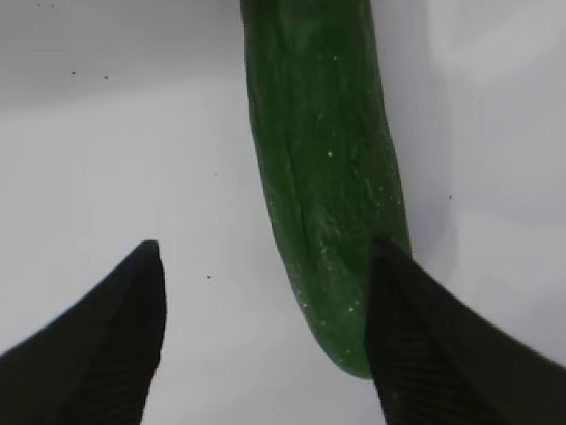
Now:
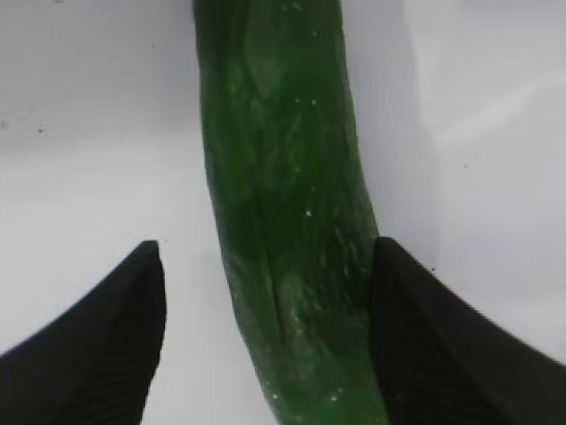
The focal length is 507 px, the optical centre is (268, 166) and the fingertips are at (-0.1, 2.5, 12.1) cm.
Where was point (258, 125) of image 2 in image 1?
[289, 78]
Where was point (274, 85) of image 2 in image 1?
[302, 42]
